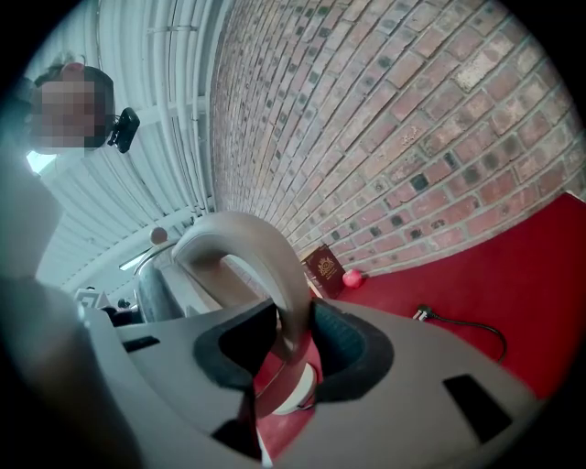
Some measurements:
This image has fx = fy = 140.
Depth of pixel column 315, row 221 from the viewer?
63.9 centimeters
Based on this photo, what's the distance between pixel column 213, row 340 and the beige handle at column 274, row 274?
5.2 centimeters
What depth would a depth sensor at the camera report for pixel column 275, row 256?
9.4 centimeters
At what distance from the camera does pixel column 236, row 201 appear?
132.8 centimeters
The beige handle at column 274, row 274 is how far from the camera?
9.1 centimeters
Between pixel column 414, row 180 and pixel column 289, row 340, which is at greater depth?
pixel column 414, row 180
